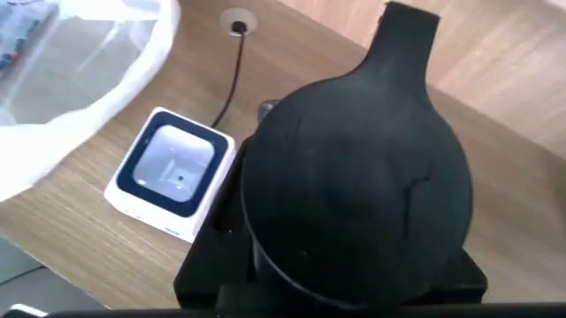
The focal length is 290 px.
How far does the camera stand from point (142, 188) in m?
0.280

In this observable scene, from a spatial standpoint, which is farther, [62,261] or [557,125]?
[557,125]

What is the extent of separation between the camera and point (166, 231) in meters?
0.318

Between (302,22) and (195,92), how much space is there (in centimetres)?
20.9

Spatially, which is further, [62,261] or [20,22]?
[20,22]

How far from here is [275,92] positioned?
409 millimetres

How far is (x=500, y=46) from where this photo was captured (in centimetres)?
37.4

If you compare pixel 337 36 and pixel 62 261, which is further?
pixel 337 36

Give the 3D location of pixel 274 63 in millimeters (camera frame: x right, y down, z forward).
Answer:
(-10, -138, 427)

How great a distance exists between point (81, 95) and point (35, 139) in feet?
0.406

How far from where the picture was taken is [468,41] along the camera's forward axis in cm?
38.8

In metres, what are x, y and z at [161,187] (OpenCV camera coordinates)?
(-0.118, 0.031, 0.284)

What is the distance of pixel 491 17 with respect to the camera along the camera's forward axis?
352 mm

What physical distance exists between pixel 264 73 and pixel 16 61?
31.8 centimetres

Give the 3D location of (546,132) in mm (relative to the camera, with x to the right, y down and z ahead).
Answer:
(405, -36, 438)

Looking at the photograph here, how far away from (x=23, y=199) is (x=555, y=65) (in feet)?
2.144

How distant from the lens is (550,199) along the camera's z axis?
409mm

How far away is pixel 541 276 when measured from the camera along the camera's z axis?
36.5 centimetres

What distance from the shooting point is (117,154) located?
0.350 m

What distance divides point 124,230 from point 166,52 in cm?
21.4

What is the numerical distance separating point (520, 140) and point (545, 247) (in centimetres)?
16.0
